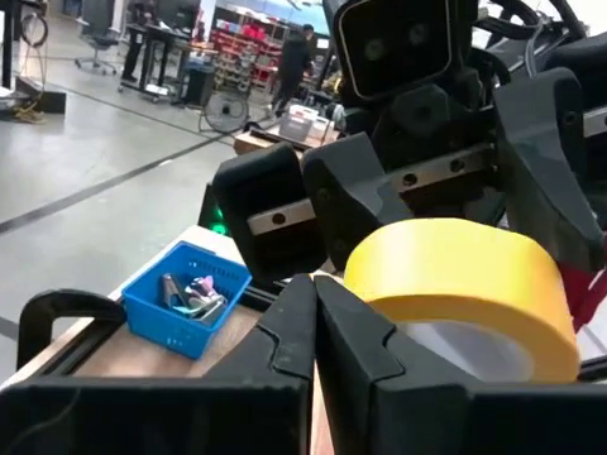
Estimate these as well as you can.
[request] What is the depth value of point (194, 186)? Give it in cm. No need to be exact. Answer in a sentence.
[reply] It's roughly 343 cm from the lens.
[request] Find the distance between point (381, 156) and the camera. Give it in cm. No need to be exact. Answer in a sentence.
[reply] I'd say 19 cm.
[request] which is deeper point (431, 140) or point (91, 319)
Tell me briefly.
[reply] Looks like point (91, 319).
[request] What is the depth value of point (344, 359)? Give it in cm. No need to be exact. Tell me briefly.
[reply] About 8 cm from the camera.
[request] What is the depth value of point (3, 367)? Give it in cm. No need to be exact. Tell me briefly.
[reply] About 129 cm.
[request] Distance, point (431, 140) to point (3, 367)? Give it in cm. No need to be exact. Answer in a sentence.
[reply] It's about 162 cm.
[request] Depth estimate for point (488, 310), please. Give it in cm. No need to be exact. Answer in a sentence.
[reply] The depth is 10 cm.
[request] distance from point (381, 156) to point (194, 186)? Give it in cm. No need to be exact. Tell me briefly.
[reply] Just about 339 cm.
